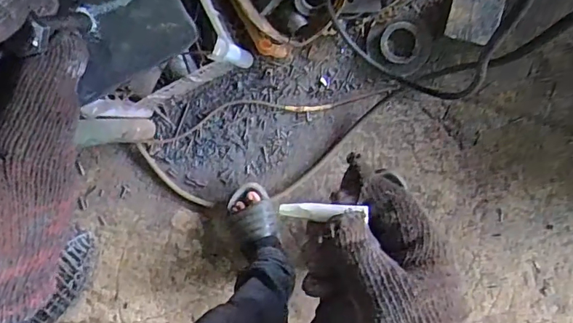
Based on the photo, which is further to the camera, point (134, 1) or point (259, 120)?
point (259, 120)

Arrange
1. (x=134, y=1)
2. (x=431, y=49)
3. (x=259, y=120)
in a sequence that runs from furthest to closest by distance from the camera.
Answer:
(x=259, y=120) → (x=431, y=49) → (x=134, y=1)

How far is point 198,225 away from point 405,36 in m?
0.63

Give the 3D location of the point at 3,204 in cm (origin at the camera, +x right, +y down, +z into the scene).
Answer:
(-10.5, 1.6, 18.2)

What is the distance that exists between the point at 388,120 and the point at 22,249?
95.2 cm

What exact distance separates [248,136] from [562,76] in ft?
2.21

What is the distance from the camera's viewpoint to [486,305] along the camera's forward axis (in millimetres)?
1119

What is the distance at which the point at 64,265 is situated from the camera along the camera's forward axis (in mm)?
1089

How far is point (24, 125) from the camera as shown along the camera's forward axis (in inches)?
7.42

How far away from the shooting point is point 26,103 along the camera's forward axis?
18.9 centimetres

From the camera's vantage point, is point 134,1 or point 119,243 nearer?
point 134,1

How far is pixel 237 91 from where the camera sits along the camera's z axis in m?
1.10

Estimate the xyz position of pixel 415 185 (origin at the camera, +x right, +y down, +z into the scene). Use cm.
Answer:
(28.8, 5.3, 109.4)

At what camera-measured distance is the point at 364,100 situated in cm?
107.2

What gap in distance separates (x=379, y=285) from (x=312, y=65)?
846 mm

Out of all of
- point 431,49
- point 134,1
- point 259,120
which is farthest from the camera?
point 259,120

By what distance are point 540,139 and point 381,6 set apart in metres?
0.44

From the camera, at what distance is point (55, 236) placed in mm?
207

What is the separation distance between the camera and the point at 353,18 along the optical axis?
1006 mm

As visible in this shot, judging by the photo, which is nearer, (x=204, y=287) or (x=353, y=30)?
(x=353, y=30)

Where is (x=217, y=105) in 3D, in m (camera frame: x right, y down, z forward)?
(-0.158, -0.128, 1.116)

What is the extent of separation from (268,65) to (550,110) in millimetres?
604

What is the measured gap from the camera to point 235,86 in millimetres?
1100
